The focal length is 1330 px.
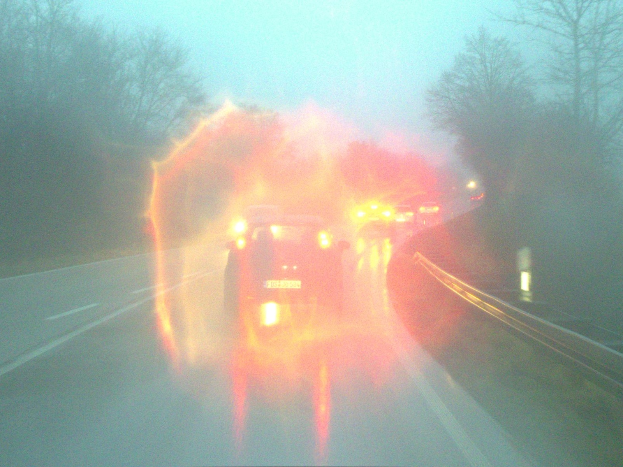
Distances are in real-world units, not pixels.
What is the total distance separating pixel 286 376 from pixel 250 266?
4.90ft

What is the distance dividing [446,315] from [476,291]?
5903mm

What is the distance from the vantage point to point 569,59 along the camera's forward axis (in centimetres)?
3019

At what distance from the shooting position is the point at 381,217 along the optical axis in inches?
2564

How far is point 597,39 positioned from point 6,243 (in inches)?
841

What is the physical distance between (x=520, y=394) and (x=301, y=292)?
22.0 ft

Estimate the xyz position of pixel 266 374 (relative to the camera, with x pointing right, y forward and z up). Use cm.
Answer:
(-58, 1724, -182)

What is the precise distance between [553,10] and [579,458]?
2297 cm

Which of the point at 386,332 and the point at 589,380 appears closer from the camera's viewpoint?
the point at 589,380

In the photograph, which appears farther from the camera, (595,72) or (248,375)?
(595,72)

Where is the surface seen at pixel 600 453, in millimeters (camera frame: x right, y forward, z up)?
(1776, 8236, -1343)

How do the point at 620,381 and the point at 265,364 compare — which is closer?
the point at 620,381

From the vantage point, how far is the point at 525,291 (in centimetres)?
1328

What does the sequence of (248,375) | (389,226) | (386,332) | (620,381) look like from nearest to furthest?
(620,381), (386,332), (248,375), (389,226)

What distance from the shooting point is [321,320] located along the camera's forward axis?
17.3 metres

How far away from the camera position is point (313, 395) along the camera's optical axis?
17271 millimetres

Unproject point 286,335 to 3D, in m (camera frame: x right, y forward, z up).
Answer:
(-0.33, 17.31, -1.32)

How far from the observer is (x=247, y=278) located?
56.8 ft

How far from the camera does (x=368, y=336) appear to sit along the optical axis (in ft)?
56.7

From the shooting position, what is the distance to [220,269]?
56.3 feet

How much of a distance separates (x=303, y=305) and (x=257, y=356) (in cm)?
89

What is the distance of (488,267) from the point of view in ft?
43.7

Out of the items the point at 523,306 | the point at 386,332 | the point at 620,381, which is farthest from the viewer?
the point at 386,332
